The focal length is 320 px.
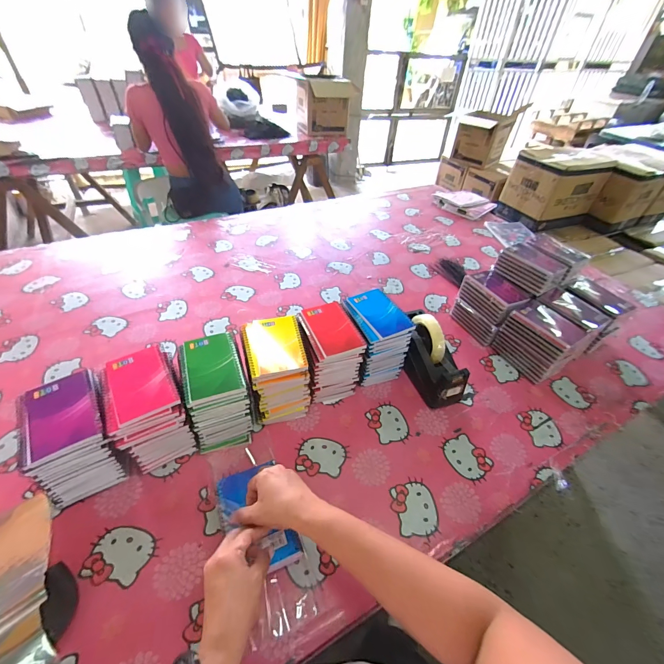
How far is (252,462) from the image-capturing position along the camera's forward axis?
21.91 inches

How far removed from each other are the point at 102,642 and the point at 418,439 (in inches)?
20.52

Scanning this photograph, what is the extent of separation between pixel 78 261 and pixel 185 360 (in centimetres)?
73.5

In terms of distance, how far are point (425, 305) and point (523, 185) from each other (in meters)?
1.55

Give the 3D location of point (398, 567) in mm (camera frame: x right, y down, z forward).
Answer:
(69, 244, 332)

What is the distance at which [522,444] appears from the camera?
605 millimetres

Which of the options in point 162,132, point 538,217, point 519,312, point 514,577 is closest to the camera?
point 519,312

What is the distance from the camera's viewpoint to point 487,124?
1990 millimetres

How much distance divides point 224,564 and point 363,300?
1.577ft

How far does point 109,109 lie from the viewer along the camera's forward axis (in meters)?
2.07

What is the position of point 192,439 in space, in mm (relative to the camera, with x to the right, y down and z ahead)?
(-238, 183, 546)

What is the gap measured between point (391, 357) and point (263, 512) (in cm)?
37.4

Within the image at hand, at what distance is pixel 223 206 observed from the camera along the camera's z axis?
1.72 meters

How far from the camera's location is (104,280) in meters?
0.89

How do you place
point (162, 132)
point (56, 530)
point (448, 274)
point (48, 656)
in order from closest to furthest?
point (48, 656)
point (56, 530)
point (448, 274)
point (162, 132)

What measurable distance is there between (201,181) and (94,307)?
1.07 meters

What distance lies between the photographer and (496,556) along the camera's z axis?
3.868 feet

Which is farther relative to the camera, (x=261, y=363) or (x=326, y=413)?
(x=326, y=413)

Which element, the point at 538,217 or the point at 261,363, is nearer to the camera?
the point at 261,363

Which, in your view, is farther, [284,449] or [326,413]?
[326,413]

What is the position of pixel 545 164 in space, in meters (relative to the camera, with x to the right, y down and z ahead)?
(1.177, -0.923, 1.772)

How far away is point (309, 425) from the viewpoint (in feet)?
2.00

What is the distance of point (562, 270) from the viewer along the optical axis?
745 mm
